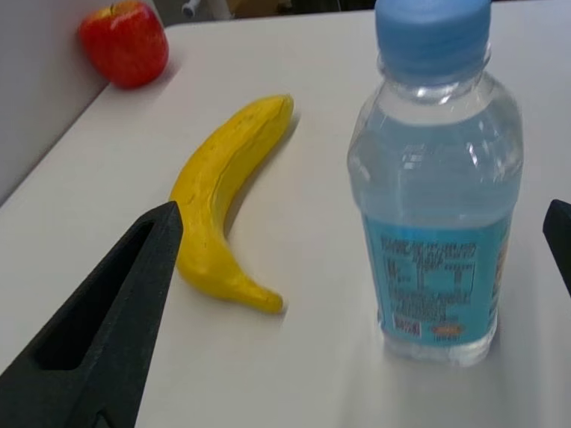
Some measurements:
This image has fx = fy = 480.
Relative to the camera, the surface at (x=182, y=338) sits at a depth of 28.7 cm.
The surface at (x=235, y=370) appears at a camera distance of 26.3 cm.
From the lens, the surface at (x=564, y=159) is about 30.6 cm away.
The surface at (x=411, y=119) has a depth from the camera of 14.8 cm.
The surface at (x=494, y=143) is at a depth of 14.7 cm.
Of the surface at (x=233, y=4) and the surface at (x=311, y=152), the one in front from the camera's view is the surface at (x=311, y=152).
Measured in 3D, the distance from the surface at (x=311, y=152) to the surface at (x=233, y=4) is 252.0 cm.
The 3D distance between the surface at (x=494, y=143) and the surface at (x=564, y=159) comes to 20.0 cm.
